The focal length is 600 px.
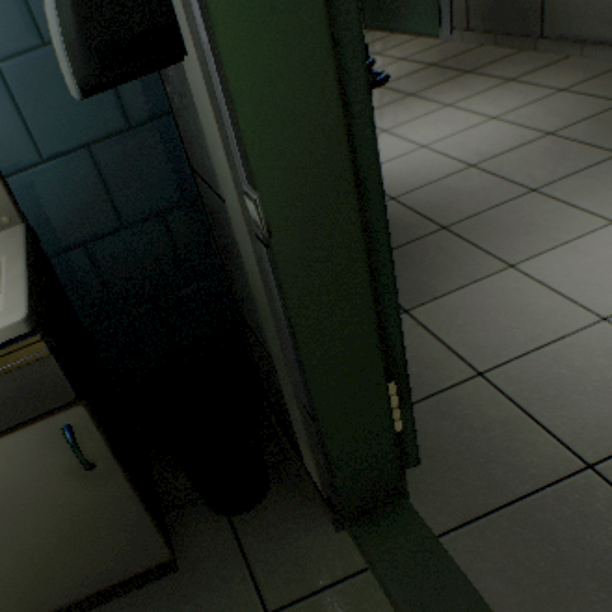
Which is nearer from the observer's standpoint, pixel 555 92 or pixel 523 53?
pixel 555 92

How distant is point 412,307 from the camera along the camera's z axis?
8.50ft

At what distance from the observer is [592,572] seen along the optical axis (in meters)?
1.49

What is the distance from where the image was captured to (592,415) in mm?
1918

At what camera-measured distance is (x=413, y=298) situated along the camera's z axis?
2.64 meters

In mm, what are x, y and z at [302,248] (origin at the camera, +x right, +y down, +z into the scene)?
(-16, -110, 1247)

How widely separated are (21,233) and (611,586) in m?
1.71

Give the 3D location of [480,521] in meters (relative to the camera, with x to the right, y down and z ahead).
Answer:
(0.48, 0.61, 1.66)

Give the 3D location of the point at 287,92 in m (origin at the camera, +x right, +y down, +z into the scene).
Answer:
(-0.04, -0.37, 1.10)

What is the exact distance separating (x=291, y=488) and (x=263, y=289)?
0.84 meters

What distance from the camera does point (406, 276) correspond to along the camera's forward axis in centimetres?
281

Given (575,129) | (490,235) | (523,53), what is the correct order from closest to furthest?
1. (490,235)
2. (575,129)
3. (523,53)

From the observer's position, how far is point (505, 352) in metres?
2.24

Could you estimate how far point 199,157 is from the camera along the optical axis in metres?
1.52

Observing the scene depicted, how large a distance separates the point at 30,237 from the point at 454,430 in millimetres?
1414

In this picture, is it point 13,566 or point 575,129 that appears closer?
point 13,566

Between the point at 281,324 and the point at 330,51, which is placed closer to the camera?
the point at 330,51

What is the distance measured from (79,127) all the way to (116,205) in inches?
9.0

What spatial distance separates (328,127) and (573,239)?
195 centimetres

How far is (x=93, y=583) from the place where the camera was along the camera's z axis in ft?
5.01

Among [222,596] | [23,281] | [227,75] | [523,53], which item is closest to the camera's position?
[227,75]

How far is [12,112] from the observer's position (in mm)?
1501

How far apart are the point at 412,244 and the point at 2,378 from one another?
7.29 ft
